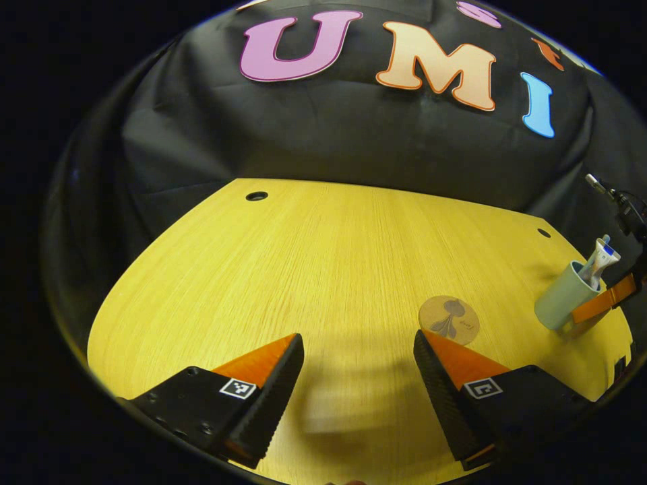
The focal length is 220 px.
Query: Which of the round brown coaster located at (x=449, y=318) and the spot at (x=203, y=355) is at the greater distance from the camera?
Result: round brown coaster located at (x=449, y=318)
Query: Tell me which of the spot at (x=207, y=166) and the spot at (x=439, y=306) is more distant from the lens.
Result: spot at (x=207, y=166)
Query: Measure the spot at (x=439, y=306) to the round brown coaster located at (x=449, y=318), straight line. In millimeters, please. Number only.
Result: 22
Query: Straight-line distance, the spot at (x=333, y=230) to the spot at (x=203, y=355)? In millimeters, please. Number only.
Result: 286
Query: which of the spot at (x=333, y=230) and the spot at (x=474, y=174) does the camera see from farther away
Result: spot at (x=474, y=174)
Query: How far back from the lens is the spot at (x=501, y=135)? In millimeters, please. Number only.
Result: 397
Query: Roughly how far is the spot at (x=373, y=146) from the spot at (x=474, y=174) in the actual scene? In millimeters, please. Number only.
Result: 322
